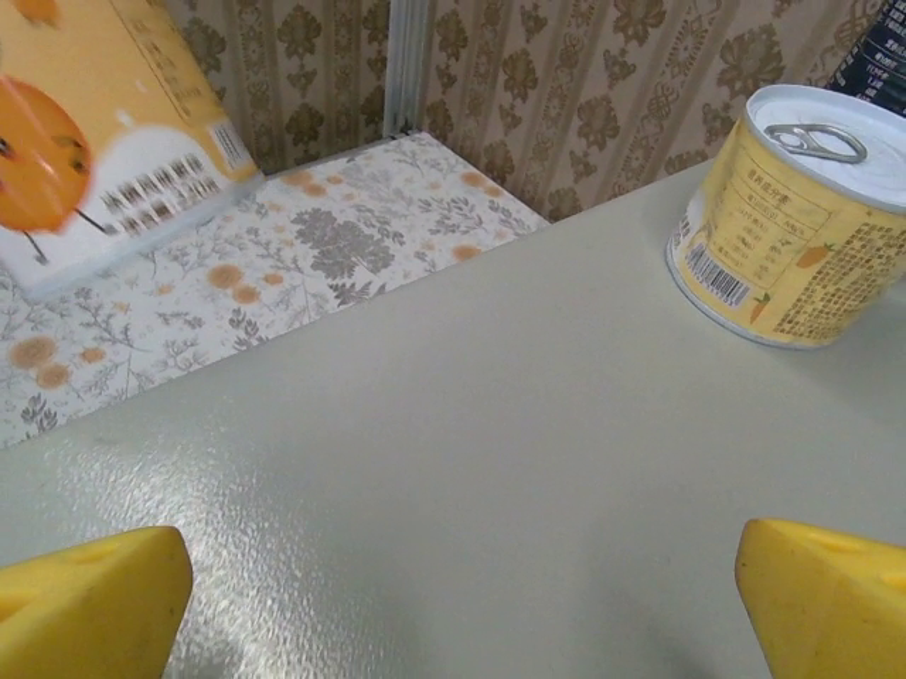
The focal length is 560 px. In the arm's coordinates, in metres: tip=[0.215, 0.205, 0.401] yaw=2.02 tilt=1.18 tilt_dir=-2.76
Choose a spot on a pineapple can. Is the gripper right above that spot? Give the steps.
Pineapple can: at (787, 241)
Going straight down, the gripper lands at: (436, 617)
Offset right in the image ~ 0.105 m
Offset up in the image ~ 0.101 m
Image right, in the arm's axes = (cos(yaw), sin(yaw)) = (cos(2.02), sin(2.02)) = (-0.434, 0.901)
Image up, in the arm's axes = (-sin(yaw), cos(yaw)) = (-0.901, -0.434)
Move = offset right * image right + offset up * image up = 0.105 * (-0.434, 0.901) + 0.101 * (-0.901, -0.434) = (-0.137, 0.051) m
Target = tip + move = (0.215, 0.205) + (-0.137, 0.051) = (0.078, 0.256) m
Distance to move = sqrt((-0.137)**2 + 0.051**2) = 0.146 m
Lined up (within 0.02 m)? 0.146 >= 0.02, so no
